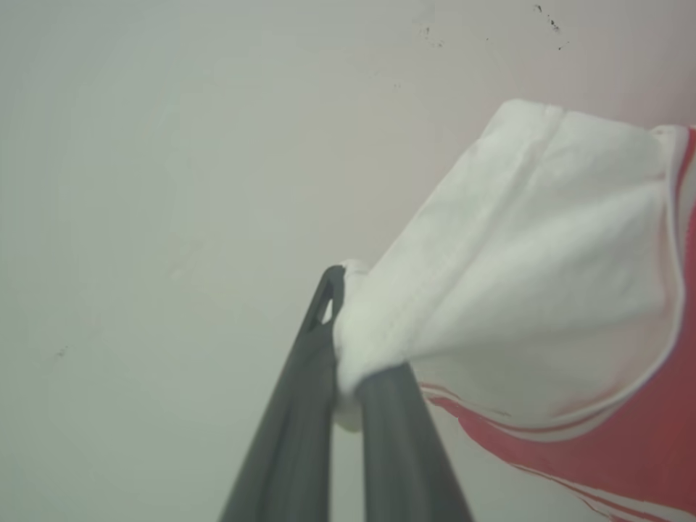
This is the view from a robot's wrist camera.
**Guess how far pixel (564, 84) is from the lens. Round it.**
27 cm

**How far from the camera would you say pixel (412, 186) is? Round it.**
30 cm

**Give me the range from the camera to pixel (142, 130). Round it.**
32 cm

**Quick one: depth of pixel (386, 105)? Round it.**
29 cm

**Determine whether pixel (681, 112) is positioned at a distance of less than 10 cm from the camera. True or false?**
False

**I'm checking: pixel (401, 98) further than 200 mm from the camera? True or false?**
True

